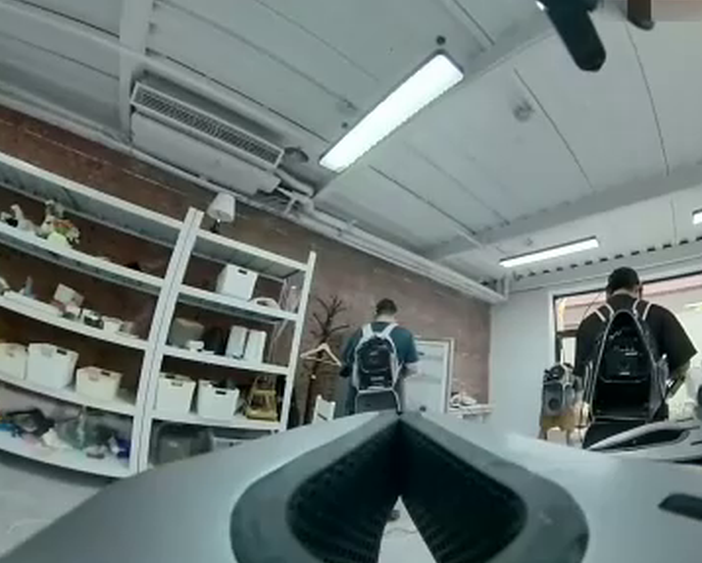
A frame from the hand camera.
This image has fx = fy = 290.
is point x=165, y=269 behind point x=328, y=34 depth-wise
yes
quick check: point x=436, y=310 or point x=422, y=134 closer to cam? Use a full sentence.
Checking point x=436, y=310 against point x=422, y=134, the one with less depth is point x=422, y=134.
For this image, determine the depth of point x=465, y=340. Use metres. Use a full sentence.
Measured from the camera, point x=465, y=340 is 4.41 meters away.
